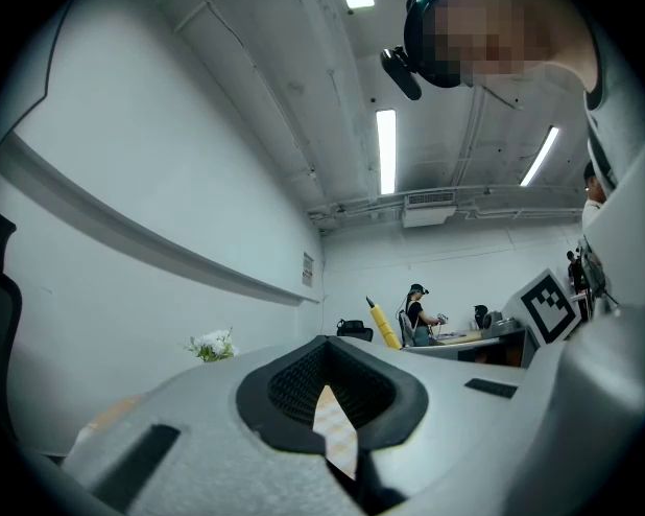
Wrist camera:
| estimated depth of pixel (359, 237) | 3.3 m |
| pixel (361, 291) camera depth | 2.9 m |
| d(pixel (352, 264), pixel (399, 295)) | 1.1 m |
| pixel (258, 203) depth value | 1.6 m |
